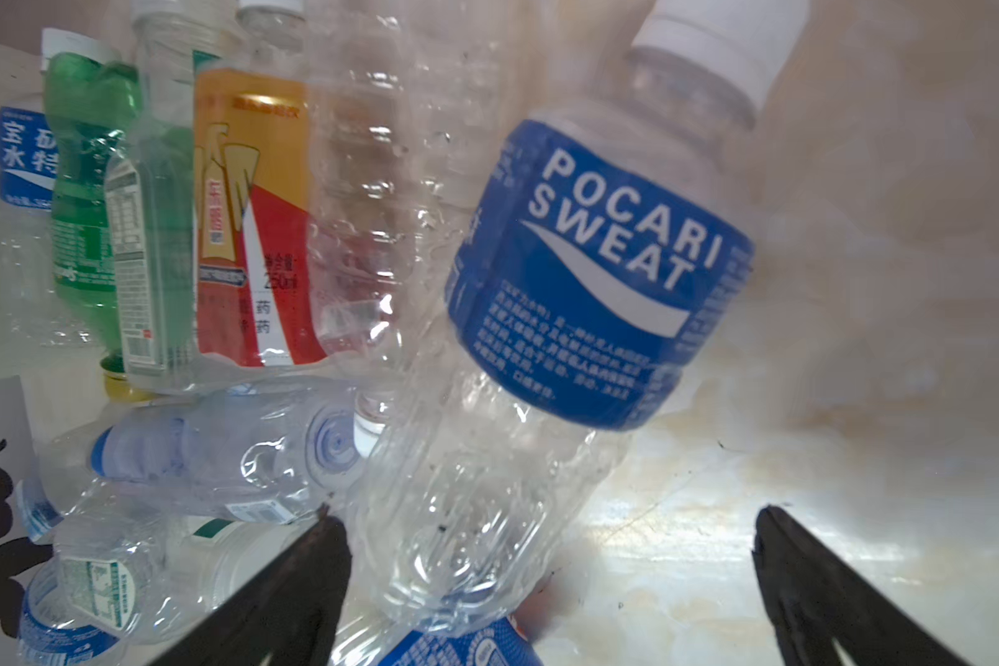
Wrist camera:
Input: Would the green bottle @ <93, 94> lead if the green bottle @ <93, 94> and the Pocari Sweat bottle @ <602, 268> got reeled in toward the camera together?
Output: No.
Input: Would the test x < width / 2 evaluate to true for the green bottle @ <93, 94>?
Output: Yes.
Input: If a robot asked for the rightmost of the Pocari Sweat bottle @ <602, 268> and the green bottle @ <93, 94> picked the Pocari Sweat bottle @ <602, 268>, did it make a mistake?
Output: No.
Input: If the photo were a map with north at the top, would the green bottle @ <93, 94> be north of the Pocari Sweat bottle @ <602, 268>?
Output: Yes.
